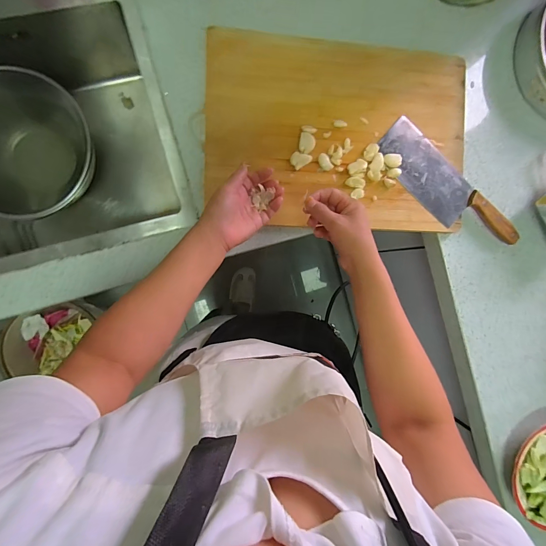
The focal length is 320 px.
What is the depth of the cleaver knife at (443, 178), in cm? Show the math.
Edges: (392, 125), (511, 245)
Real size across the line of sight ≈ 30.6 cm
Apparent size = √((511 − 392)² + (245 − 125)²) = 169 px
Distance from the camera = focal length × real size ÷ apparent size = 320 × 30.6 ÷ 169 = 57.9 cm
